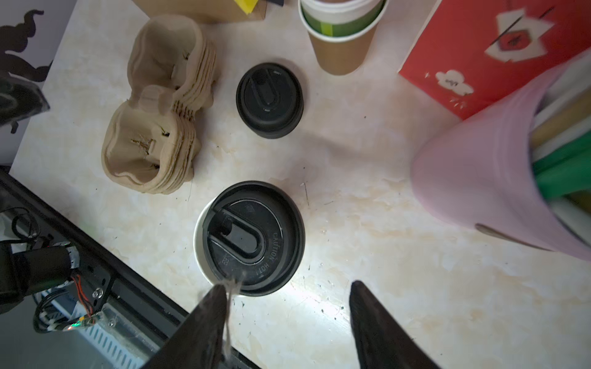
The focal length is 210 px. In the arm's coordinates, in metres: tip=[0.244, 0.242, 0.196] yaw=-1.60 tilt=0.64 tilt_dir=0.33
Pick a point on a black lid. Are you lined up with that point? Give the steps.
Black lid: at (269, 99)
Spot straight below the gripper: (320, 233)
Offset right in the picture: about -0.056 m
Offset up in the picture: about 0.159 m
Picture right, in the arm's axes = (cos(yaw), sin(yaw)) = (cos(-1.60), sin(-1.60)) = (-0.029, -1.000)
Picture up, in the arm's axes = (-sin(yaw), cos(yaw)) = (1.000, -0.029)
Move = offset right * picture right + offset up * picture up = -0.056 * (-0.029, -1.000) + 0.159 * (1.000, -0.029) = (0.161, 0.051) m
Target = tip + move = (0.244, 0.242) + (0.161, 0.051) = (0.405, 0.293) m
Distance to move = sqrt(0.161^2 + 0.051^2) = 0.169 m
Lined up (within 0.02 m)? 0.169 >= 0.02, so no
